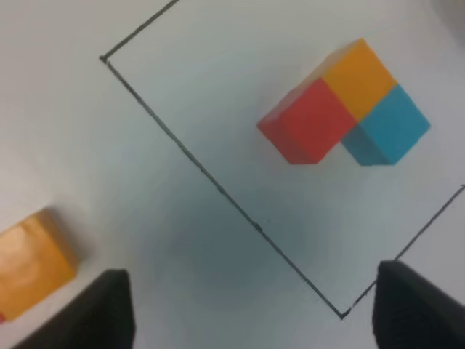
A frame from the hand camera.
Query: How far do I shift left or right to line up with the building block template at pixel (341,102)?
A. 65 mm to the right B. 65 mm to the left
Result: A
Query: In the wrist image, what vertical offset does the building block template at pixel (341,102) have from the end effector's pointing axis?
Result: 13 mm up
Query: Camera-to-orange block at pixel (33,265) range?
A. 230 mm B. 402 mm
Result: A
